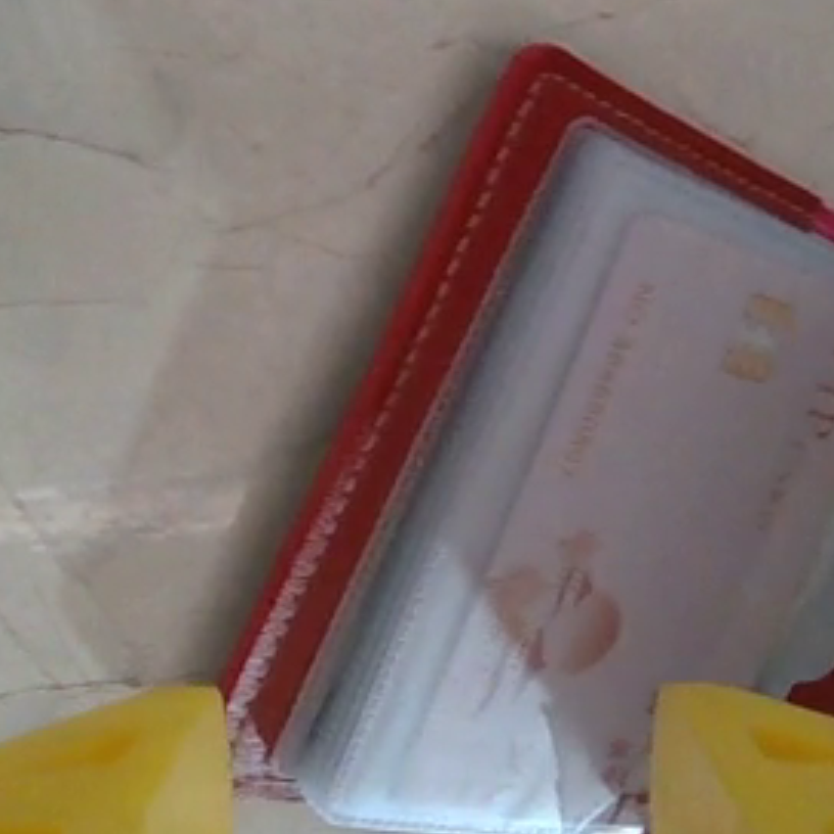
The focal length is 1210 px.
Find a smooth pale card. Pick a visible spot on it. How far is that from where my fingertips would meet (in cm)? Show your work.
Where the fingertips would meet: at (440, 747), depth ≈ 9.3 cm
Smooth pale card: at (715, 403), depth ≈ 16.0 cm
Forward = object depth - fingertip depth = 16.0 - 9.3 = 6.7 cm
Right of the fingertips ≈ 3.7 cm
Down from the fingertips ≈ -2.0 cm
Total distance = √(forward² + right² + down²) = √(6.7² + 3.7² + (-2.0)²) = 7.9 cm
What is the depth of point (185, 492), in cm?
14.9
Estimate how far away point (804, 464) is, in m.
0.168
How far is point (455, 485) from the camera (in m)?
0.150
